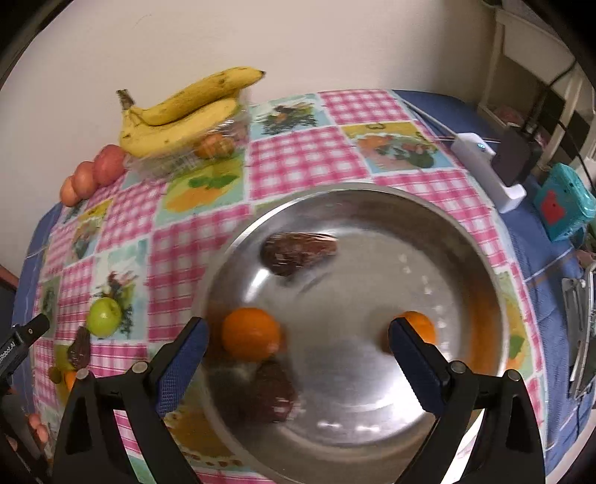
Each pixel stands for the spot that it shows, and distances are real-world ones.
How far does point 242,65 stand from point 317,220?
0.319 m

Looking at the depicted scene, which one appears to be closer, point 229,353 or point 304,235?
point 229,353

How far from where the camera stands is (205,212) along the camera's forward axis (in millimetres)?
228

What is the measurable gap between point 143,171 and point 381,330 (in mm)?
343

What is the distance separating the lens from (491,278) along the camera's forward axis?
13.0 cm

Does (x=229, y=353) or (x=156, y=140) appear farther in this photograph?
(x=156, y=140)

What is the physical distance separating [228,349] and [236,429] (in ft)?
0.194

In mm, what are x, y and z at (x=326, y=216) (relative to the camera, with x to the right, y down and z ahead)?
(25, -33, 192)

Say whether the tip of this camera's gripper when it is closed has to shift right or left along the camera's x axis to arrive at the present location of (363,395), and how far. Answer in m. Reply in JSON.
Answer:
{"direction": "right", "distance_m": 0.048}

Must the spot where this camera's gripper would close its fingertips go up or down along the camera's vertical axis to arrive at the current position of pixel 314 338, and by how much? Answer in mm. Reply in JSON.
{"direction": "down", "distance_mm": 27}

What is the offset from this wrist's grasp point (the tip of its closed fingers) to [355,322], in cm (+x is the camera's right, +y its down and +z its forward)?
(4.4, 1.6, 3.8)

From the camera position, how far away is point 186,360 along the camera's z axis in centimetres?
8.0

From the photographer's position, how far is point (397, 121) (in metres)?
0.277

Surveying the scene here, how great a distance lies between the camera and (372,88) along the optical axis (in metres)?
0.334

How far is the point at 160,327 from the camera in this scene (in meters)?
0.185

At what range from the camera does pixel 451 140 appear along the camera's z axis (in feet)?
0.821

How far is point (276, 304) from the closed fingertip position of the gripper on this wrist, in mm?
54

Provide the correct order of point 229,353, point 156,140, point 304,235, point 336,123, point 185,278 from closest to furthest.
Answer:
point 229,353 < point 304,235 < point 185,278 < point 156,140 < point 336,123

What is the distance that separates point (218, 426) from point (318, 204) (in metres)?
0.185

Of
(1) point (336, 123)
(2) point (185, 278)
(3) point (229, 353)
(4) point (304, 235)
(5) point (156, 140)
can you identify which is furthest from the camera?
(1) point (336, 123)

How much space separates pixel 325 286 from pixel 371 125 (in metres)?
0.245

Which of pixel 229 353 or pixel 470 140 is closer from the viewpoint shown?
pixel 229 353

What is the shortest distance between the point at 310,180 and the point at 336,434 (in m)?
0.231

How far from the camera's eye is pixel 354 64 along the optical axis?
0.292 meters

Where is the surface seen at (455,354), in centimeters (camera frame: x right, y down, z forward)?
(12.8, 7.9, 13.8)

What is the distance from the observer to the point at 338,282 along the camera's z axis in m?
0.184

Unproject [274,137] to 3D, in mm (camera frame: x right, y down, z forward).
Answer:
(-31, -163, 286)
